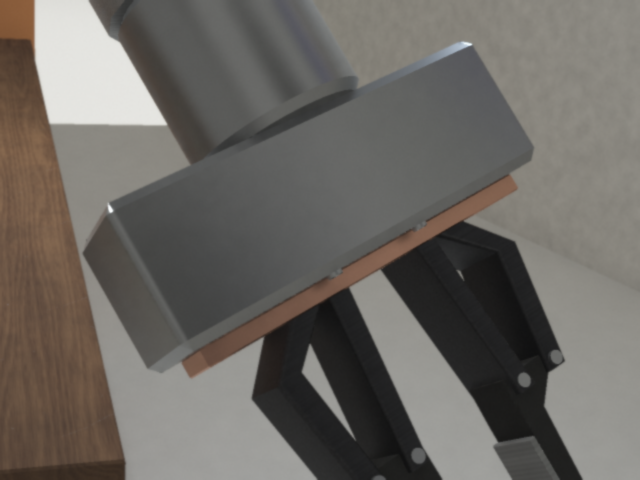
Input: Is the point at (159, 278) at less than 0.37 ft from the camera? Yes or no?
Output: No
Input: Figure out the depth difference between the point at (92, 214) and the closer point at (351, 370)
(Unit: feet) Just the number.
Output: 12.5
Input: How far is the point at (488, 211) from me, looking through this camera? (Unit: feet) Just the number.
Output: 14.7
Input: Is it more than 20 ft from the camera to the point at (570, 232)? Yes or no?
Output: No
